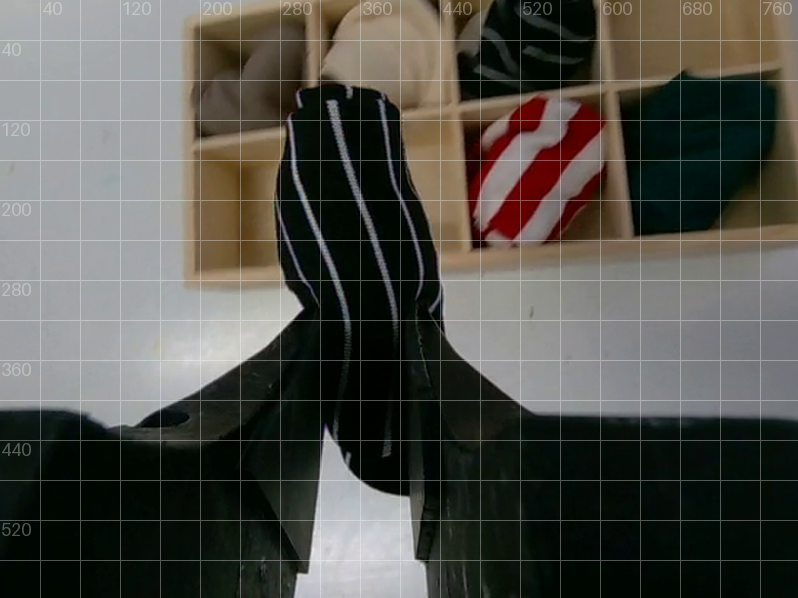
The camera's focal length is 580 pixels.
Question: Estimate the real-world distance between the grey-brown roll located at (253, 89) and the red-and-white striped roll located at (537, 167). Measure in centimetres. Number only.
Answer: 16.3

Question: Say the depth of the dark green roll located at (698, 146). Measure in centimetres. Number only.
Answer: 26.3

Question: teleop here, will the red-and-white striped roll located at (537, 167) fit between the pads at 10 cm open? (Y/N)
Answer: Y

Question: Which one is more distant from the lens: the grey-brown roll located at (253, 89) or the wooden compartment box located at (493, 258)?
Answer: grey-brown roll

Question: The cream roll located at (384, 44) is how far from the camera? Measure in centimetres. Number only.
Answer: 30.2

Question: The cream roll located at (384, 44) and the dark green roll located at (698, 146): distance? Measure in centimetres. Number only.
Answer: 16.2

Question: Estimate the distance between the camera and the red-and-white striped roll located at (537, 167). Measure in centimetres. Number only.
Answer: 28.0

